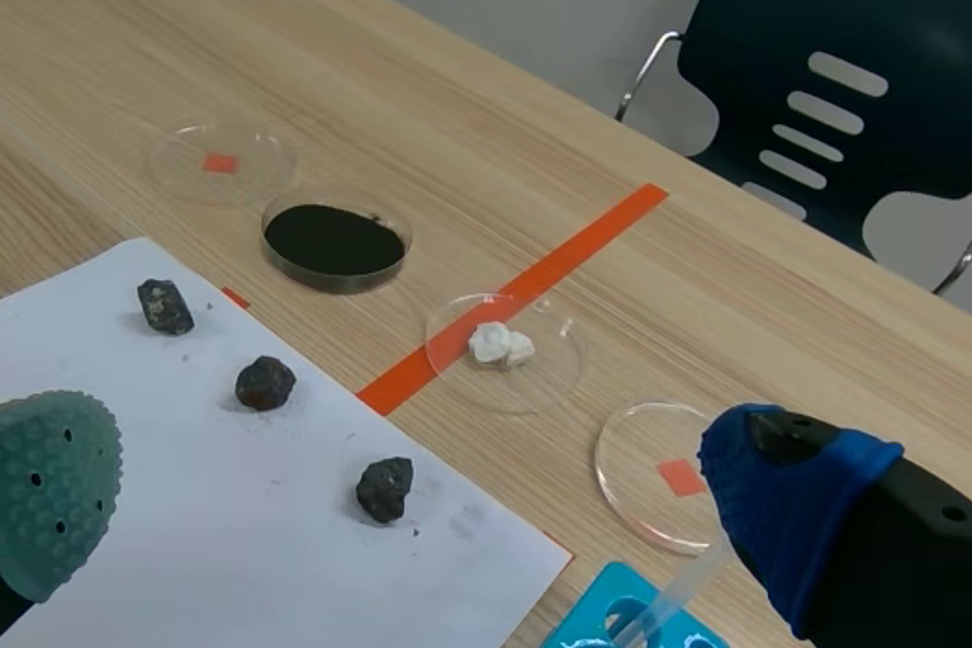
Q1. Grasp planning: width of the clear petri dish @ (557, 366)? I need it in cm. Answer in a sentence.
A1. It's about 9.2 cm across.

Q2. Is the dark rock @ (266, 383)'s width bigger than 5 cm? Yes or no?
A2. No.

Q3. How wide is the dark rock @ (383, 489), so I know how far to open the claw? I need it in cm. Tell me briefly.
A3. Close to 2.1 cm.

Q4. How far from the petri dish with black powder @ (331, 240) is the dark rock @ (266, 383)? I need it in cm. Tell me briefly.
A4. Looks like 13.0 cm.

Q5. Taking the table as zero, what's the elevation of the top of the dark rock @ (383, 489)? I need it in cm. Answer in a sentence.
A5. It reaches 1.8 cm.

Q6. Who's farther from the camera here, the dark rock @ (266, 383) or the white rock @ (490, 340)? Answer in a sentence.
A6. The white rock is more distant.

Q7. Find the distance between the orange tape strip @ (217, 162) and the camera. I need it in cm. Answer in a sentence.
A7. That's 47.0 cm.

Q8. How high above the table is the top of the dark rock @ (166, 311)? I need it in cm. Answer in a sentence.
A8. Its top is 2.3 cm up.

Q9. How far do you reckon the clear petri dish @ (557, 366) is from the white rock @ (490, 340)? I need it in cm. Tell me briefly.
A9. Close to 4.2 cm.

